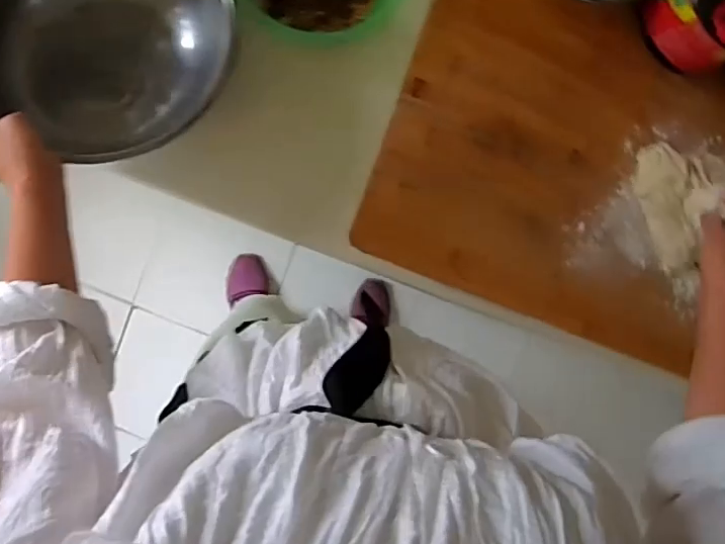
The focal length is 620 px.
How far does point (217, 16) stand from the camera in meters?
0.641

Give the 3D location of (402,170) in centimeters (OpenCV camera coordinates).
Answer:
(4.3, -10.6, 65.3)

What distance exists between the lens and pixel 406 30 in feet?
2.116

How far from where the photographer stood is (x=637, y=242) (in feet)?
2.261

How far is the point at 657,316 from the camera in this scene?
702mm

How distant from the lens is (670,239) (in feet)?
2.232

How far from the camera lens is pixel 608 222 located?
2.234 feet

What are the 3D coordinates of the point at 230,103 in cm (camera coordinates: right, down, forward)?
(-14.2, -18.5, 65.4)

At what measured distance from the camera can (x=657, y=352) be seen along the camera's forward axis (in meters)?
0.712

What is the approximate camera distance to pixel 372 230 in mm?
660

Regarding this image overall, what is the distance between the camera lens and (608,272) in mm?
686
